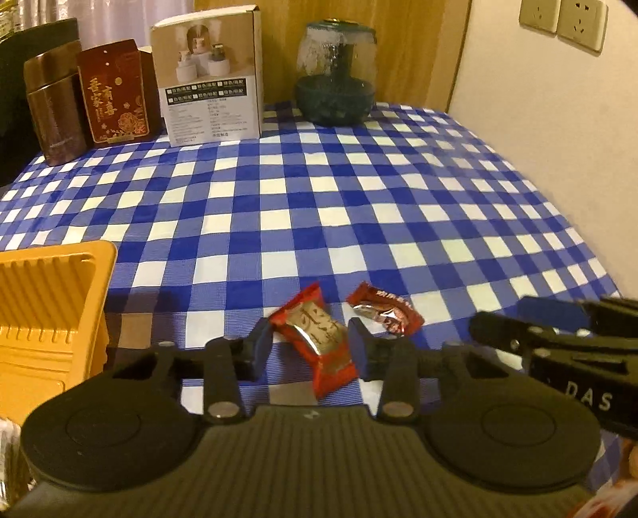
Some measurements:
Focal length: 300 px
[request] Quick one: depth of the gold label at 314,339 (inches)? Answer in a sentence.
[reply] The gold label at 314,339 appears at a camera distance of 6.0 in.
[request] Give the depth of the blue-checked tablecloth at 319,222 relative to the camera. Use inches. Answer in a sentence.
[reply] The blue-checked tablecloth at 319,222 is at a depth of 10.7 in.
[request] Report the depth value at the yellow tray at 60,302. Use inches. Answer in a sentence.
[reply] The depth at the yellow tray at 60,302 is 6.2 in.
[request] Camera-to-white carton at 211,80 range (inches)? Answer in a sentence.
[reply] The photo places the white carton at 211,80 at a depth of 12.5 in.
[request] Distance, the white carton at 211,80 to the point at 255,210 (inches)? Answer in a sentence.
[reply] A string stretched from the white carton at 211,80 to the point at 255,210 would measure 7.7 in.
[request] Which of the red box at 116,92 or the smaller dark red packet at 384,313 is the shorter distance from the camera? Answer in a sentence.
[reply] Of the red box at 116,92 and the smaller dark red packet at 384,313, the lower depth value goes to the smaller dark red packet.
